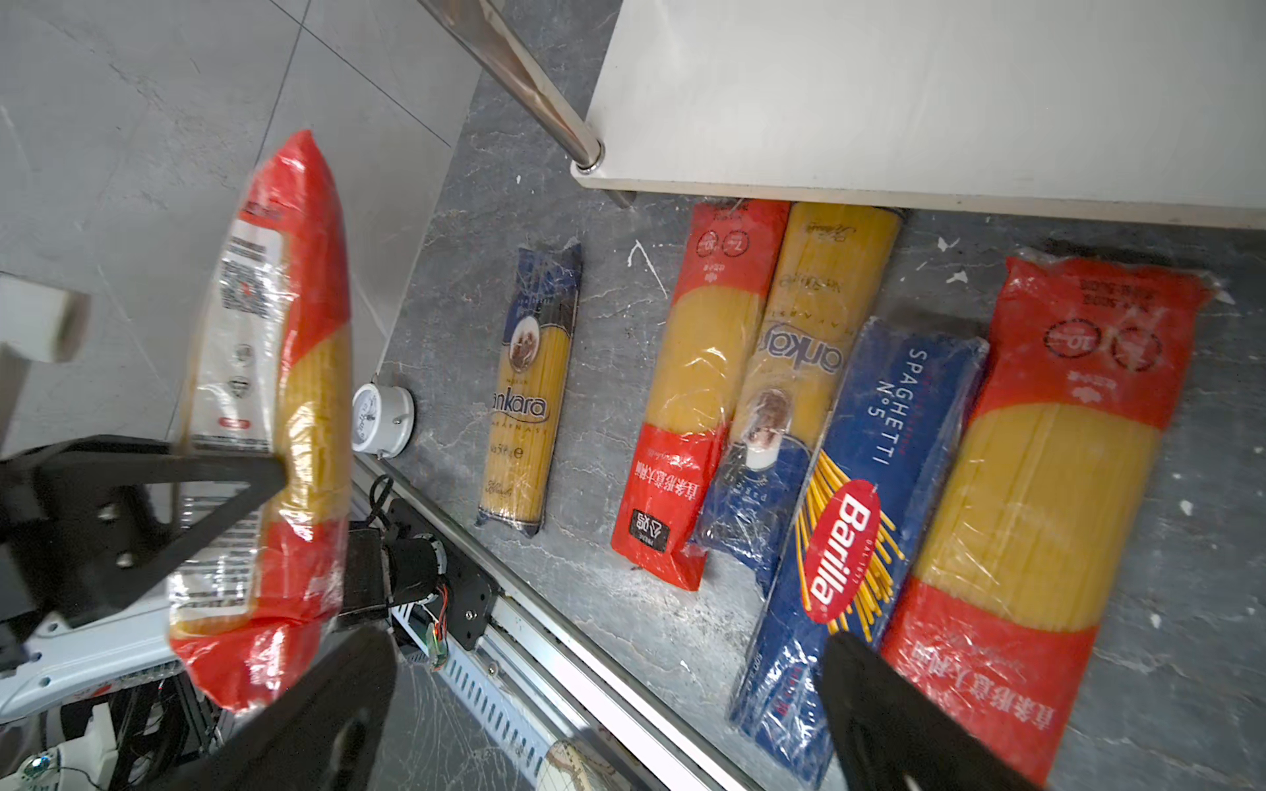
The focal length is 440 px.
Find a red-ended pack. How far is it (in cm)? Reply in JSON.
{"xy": [736, 234], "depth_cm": 33.9}
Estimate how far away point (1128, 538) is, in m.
0.237
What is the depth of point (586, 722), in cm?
38.3
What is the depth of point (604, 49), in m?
0.496
